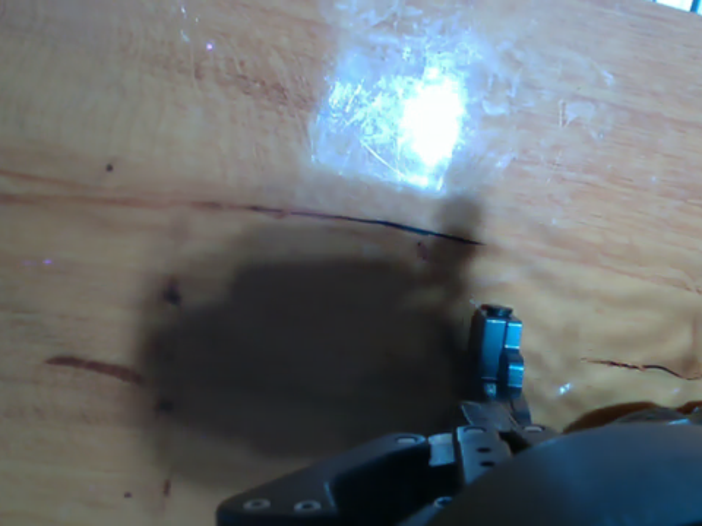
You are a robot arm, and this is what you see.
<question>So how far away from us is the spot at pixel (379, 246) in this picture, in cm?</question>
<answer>41.8 centimeters.</answer>
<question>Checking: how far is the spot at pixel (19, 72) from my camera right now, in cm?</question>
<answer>40.5 centimeters.</answer>
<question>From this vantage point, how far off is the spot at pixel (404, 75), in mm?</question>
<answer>403 millimeters.</answer>
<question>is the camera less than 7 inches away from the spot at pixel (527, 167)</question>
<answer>No.</answer>
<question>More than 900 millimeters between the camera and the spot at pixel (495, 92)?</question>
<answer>No.</answer>
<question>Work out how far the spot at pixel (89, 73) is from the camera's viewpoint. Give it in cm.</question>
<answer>40.5 centimeters.</answer>
